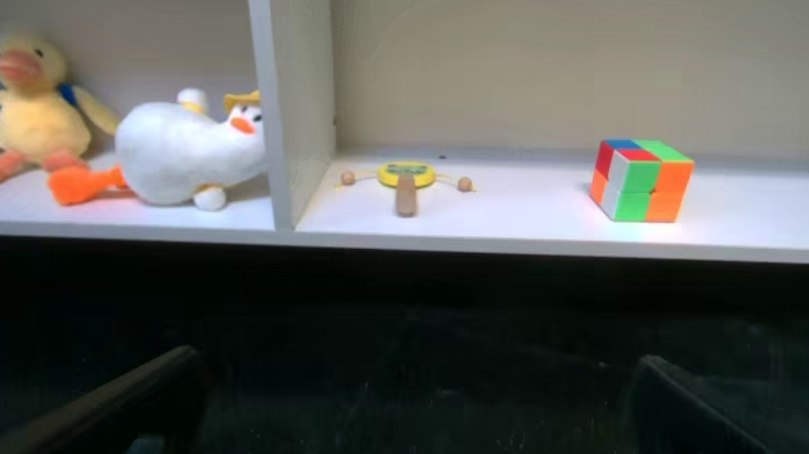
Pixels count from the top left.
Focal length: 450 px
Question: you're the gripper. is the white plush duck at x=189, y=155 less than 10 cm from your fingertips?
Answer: No

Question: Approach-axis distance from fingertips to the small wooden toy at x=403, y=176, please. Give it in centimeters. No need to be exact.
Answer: The small wooden toy at x=403, y=176 is 28 cm ahead.

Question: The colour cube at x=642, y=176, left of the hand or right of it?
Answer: Right, no doubt.

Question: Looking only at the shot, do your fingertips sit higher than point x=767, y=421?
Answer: Yes.

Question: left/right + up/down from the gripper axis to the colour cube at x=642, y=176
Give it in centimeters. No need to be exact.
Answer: To center the colour cube at x=642, y=176 on the tool axis, the gripper moves 16 cm to the right and 5 cm down.

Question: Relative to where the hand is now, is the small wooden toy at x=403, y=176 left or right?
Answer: Easy: left.

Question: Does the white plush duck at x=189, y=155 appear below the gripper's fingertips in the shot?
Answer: No.

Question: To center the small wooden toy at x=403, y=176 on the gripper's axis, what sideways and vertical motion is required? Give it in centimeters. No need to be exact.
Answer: Move the gripper 2 cm to the left and 7 cm down.

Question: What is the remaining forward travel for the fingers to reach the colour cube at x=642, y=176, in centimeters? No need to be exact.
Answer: 23 cm along the approach axis.

